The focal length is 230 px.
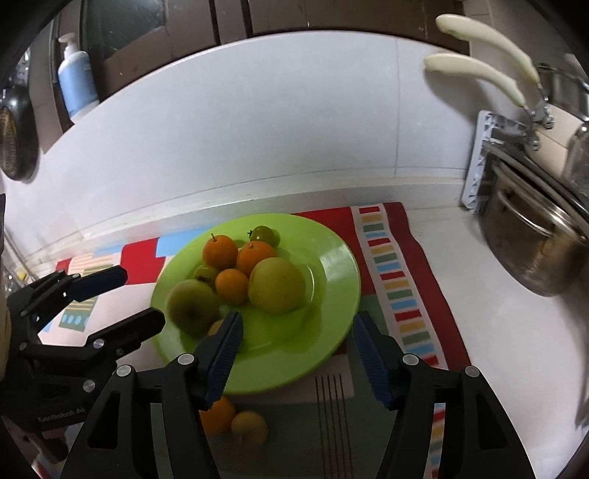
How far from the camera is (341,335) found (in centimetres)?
16.4

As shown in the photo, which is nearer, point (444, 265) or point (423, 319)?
point (423, 319)

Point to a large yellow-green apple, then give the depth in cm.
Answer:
(277, 285), 18.5 cm

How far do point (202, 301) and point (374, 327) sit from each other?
0.14 m

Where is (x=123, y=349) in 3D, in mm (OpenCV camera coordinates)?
(-95, 52, 88)

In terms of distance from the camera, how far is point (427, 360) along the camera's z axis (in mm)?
153

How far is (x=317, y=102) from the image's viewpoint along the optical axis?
0.725 feet

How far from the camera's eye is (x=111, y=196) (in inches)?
10.70

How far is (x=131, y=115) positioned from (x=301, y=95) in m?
0.22

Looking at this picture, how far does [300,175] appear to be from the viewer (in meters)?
0.29

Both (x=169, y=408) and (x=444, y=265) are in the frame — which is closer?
(x=169, y=408)

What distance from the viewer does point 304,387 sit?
0.15m

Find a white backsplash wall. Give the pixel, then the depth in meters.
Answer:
(258, 129), 0.240 meters

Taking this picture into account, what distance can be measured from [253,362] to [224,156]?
23.8 cm

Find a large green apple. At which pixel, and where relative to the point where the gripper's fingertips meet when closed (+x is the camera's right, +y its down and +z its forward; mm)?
(193, 308), offset (-89, 10, 44)

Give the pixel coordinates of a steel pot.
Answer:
(534,254)

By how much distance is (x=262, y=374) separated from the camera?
153 millimetres

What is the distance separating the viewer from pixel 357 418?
13.1 cm

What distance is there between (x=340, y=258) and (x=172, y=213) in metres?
0.25

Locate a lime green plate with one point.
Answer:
[331, 280]

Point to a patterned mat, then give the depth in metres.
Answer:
(398, 265), 0.232 metres

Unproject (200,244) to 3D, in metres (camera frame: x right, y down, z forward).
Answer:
(-0.125, -0.012, 0.272)

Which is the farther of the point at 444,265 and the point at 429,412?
the point at 444,265
